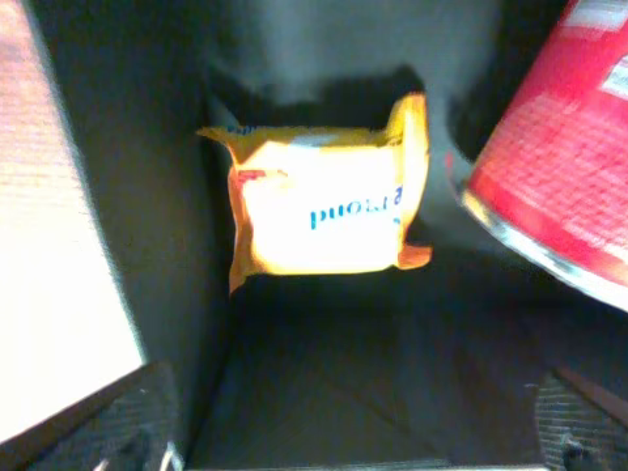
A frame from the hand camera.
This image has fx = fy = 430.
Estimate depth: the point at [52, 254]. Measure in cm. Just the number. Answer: 19.4
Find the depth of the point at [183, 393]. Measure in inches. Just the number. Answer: 5.0
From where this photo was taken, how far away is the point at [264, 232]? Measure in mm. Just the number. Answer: 147
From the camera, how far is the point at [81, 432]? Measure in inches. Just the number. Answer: 2.7
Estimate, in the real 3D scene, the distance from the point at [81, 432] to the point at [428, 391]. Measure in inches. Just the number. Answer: 4.1
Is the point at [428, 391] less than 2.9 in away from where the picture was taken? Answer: no
